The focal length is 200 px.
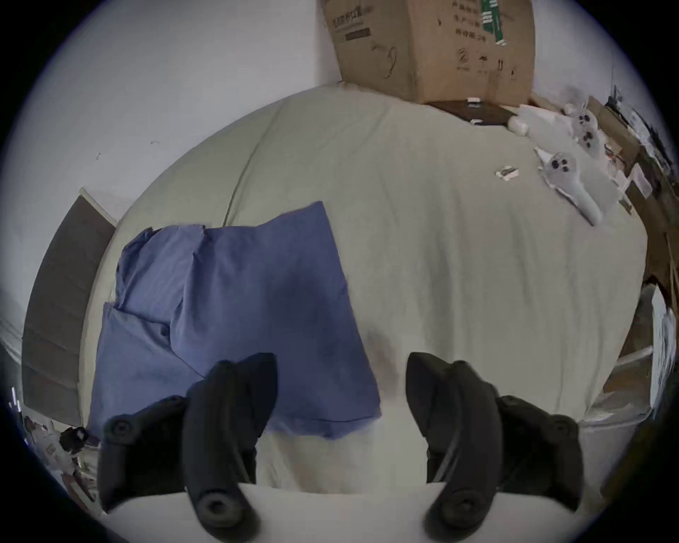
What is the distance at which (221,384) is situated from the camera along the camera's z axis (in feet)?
0.206

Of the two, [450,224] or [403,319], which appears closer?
[403,319]

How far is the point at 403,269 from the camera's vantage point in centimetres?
16.3

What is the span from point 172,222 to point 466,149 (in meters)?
0.552

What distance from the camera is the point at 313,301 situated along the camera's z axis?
0.167 metres

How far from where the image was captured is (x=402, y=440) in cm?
10.3

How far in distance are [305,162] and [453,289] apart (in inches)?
10.47

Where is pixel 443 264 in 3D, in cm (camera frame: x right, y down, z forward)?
(8.8, -0.6, 15.6)

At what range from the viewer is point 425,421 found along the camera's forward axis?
0.072 meters

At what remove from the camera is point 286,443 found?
116 millimetres

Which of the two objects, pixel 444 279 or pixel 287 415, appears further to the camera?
pixel 444 279

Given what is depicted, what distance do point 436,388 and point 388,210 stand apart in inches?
6.63

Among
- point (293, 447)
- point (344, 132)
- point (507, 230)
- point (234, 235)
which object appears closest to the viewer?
point (293, 447)

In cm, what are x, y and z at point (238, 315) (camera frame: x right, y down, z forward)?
(-9.5, 4.1, 17.2)

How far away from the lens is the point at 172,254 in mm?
258

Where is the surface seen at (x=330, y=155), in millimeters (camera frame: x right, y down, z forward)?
(-14, -176, 271)

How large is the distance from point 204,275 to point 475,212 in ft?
1.011

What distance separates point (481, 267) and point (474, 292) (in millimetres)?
25

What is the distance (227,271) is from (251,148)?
0.343 metres

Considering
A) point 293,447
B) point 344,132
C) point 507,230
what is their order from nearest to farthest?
point 293,447, point 507,230, point 344,132

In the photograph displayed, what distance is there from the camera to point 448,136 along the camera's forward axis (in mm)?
248

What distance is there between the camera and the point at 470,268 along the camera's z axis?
14.8 centimetres
